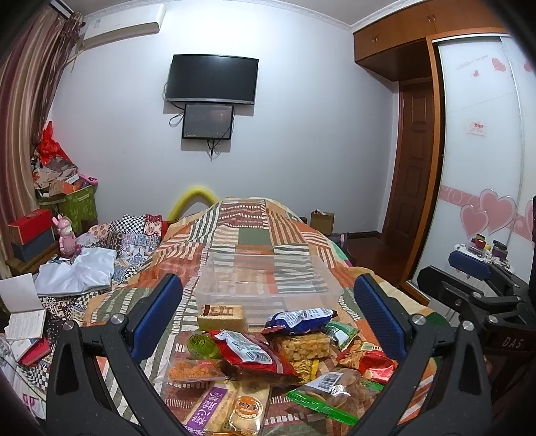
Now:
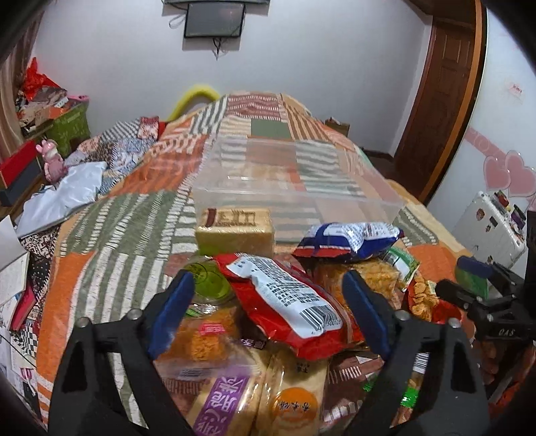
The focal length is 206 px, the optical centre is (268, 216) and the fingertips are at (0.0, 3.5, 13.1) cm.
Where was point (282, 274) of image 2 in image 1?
[243, 339]
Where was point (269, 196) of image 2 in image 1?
[248, 297]
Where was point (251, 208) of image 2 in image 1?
[231, 304]
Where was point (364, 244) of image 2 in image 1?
[301, 323]
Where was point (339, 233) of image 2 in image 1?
[282, 318]
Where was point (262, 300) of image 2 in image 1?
[229, 348]
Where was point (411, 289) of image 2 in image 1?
[348, 349]
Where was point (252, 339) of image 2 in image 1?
[229, 376]
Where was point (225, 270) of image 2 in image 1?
[213, 337]
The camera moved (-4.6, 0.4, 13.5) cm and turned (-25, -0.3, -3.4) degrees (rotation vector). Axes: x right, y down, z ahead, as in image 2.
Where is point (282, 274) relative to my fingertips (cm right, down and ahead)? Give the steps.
In image 1: (243, 339)
Lens distortion: too large to triangulate
Depth by eye ≈ 13.4 cm
Right of the camera = (x − centre x) × depth / focal length = (282 − 268) × 13.4 / 206 = 0.9 cm
Down from the camera = (y − centre y) × depth / focal length = (274 − 216) × 13.4 / 206 = 3.8 cm
From the fingertips = (right, down, depth) − fingertips = (0.9, 3.8, 13.4) − (0.0, 3.5, 13.1) = (0.9, 0.3, 0.3) cm
Between the fingers? yes
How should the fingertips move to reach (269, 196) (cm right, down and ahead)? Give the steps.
In image 1: (248, 297)
Lens distortion: too large to triangulate
Depth by eye ≈ 21.0 cm
Right of the camera = (x − centre x) × depth / focal length = (269 − 268) × 21.0 / 206 = 0.1 cm
Down from the camera = (y − centre y) × depth / focal length = (196 − 216) × 21.0 / 206 = -2.0 cm
From the fingertips = (right, down, depth) − fingertips = (0.1, -2.0, 21.0) − (0.0, 3.5, 13.1) = (0.1, -5.5, 7.9) cm
Between the fingers? no
